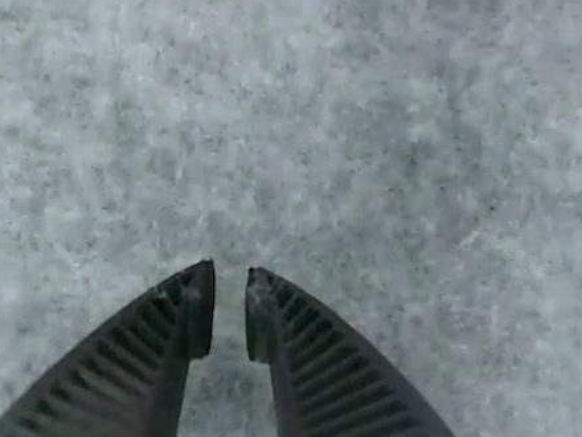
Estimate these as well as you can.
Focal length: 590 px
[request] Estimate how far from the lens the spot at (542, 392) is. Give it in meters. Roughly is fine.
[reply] roughly 0.15 meters
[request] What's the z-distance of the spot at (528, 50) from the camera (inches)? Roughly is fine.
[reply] roughly 6 inches
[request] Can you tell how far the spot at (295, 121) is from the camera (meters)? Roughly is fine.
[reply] roughly 0.14 meters
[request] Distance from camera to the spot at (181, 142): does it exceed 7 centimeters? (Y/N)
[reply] Y
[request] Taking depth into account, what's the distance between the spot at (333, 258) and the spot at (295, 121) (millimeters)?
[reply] roughly 35 millimeters
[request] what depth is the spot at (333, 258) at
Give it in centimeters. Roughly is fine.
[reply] roughly 15 centimeters
